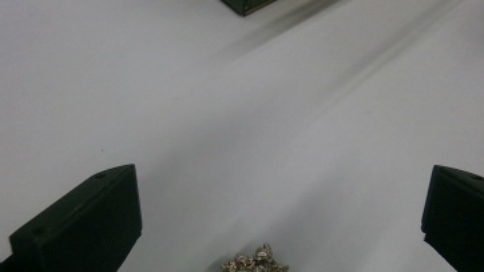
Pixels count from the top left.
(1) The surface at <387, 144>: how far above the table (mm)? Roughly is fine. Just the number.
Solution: 0
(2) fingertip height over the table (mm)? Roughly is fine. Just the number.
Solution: 49
